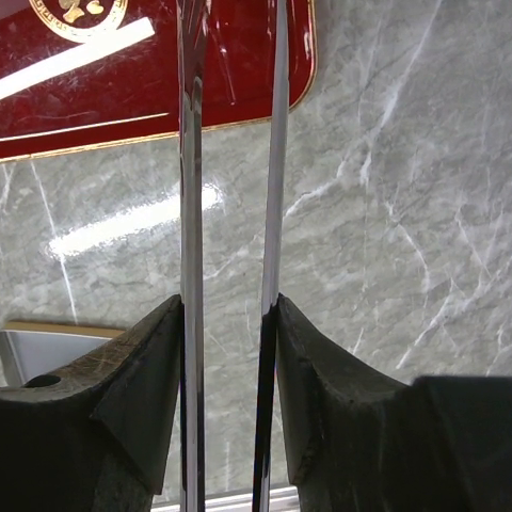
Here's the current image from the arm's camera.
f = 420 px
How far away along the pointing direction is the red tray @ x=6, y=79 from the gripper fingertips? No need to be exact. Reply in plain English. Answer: That'd be 0.15m.
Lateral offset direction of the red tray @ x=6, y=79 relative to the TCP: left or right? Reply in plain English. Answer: The red tray @ x=6, y=79? left.
